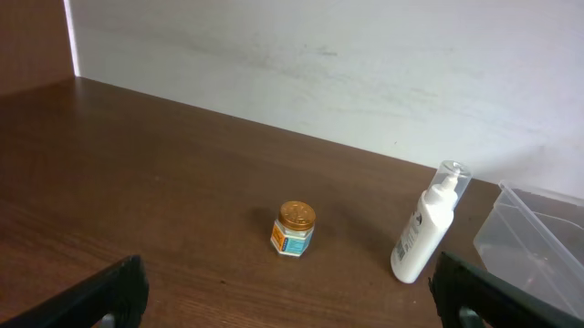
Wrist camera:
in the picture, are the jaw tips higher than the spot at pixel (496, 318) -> Yes.
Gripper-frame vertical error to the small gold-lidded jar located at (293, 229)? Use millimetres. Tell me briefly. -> Move the gripper 120 millimetres down.
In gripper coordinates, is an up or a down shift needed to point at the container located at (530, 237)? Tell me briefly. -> Move down.
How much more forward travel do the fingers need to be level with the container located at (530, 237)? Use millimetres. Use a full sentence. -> The fingertips would come level with the container located at (530, 237) after a forward move of 173 millimetres.
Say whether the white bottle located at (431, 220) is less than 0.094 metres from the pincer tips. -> No.
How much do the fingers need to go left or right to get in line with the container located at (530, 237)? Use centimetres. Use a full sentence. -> To be in line with the container located at (530, 237), the fingertips should slide 24.9 centimetres right.
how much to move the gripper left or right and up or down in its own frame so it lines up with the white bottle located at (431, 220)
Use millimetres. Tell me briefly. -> Move 131 millimetres right and 99 millimetres down.
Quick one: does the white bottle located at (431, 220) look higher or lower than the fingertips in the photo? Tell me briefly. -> In the photo, the white bottle located at (431, 220) appears higher than the fingertips.
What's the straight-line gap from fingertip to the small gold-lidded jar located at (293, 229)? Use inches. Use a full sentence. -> The separation between the fingertips and the small gold-lidded jar located at (293, 229) measures 8.2 inches.
